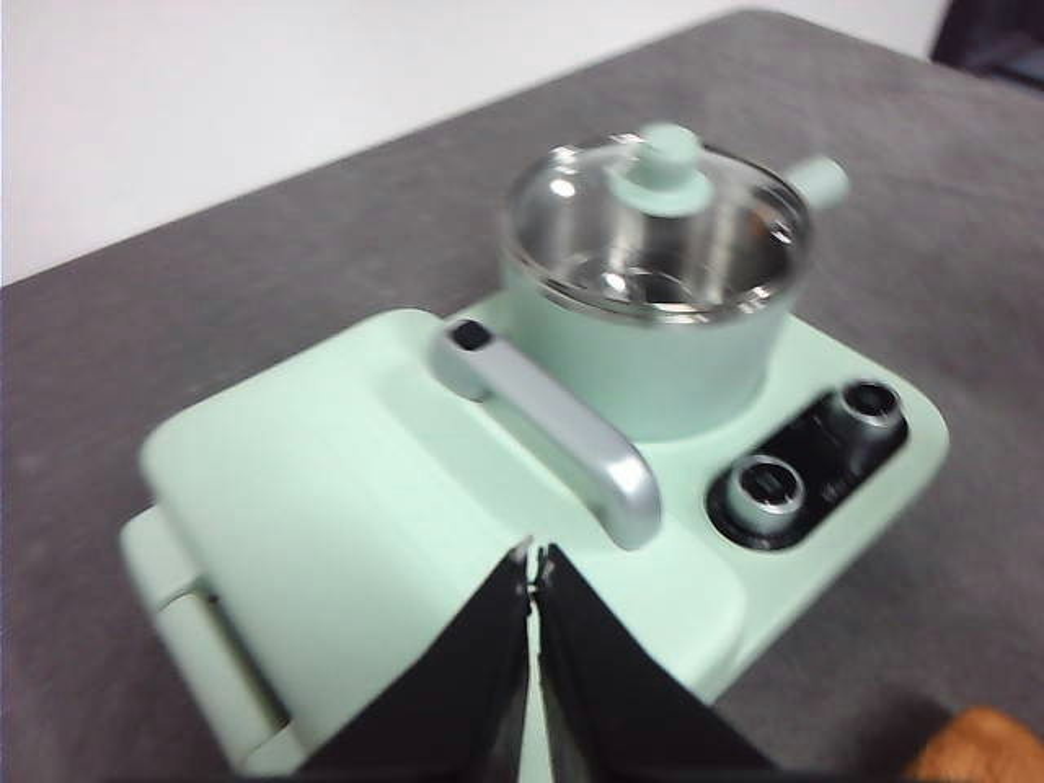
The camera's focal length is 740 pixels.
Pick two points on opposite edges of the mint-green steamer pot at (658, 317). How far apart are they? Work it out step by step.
True size ≈ 15.4 cm
Opposite edges: (506, 201), (781, 321)
Size in the image = √((781 − 506)² + (321 − 201)²) = 300 px
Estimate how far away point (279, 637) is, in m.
0.284
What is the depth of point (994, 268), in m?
0.583
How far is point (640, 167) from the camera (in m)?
0.357
